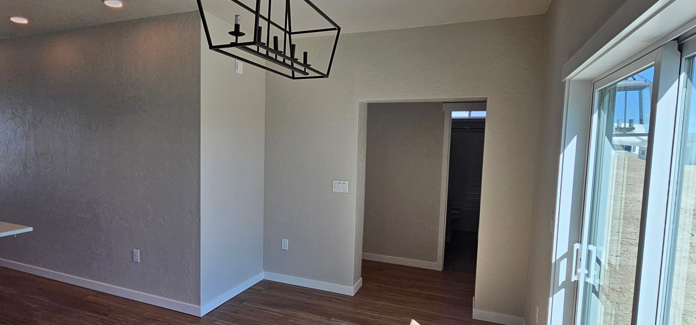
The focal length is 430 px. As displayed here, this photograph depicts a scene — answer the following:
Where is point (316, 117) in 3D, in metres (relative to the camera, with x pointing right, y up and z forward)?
(-0.33, 0.44, 4.21)

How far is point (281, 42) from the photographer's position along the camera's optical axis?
4.38m

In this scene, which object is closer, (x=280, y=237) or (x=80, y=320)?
(x=80, y=320)

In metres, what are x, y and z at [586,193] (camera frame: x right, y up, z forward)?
(1.21, -0.16, 2.34)

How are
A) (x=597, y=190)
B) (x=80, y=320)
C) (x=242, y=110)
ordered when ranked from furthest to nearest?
(x=242, y=110) > (x=80, y=320) > (x=597, y=190)

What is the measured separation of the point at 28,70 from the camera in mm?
4097

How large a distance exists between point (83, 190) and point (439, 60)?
355 cm

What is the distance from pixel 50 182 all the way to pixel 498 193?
14.1ft

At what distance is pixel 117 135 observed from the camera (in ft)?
12.3

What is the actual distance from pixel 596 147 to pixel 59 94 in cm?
446

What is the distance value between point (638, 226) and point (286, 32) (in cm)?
156

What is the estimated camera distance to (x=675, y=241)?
55.5 inches

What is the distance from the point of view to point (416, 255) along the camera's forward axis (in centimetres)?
536

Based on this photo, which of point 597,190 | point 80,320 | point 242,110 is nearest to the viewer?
point 597,190

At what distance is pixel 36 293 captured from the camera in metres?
3.75

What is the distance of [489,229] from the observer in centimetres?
376

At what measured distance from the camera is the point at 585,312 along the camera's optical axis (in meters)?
2.27

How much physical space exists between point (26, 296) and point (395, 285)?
364 cm

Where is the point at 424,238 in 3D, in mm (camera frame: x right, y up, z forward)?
(914, -943, 5321)

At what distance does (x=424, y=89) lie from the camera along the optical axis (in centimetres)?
389

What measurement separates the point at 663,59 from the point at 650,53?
0.13 metres

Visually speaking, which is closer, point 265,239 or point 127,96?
point 127,96

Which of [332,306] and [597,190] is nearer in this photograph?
[597,190]
